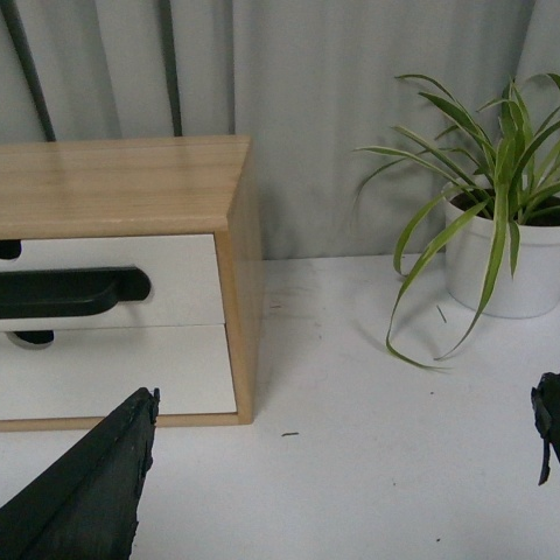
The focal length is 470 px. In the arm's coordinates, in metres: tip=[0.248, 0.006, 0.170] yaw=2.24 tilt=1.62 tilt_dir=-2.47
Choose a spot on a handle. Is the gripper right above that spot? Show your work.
Handle: pixel (33, 293)
Going straight down, the gripper lands: below the picture
Gap right in the picture ≈ -0.192 m
Gap up in the picture ≈ 0.207 m
Picture right, in the arm's axes = (cos(yaw), sin(yaw)) = (cos(2.24), sin(2.24)) = (-0.620, 0.784)
Picture up, in the arm's axes = (-sin(yaw), cos(yaw)) = (-0.784, -0.620)
Move = gap right × picture right + gap up × picture up = -0.192 × (-0.620, 0.784) + 0.207 × (-0.784, -0.620) = (-0.043, -0.279) m
Target = tip + move = (0.248, 0.006) + (-0.043, -0.279) = (0.205, -0.273) m
Distance to move = √((-0.043)² + (-0.279)²) = 0.282 m
Lined up (within 0.02 m)? 0.282 ≥ 0.02, so no
